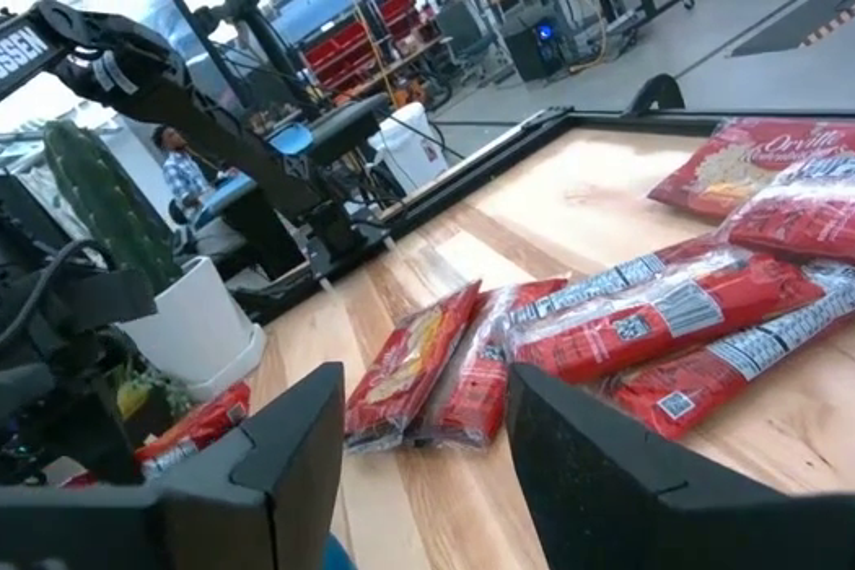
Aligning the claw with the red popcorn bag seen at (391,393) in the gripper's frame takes 1 mm to the left and 146 mm down.
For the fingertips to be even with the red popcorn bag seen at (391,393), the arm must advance 239 mm.
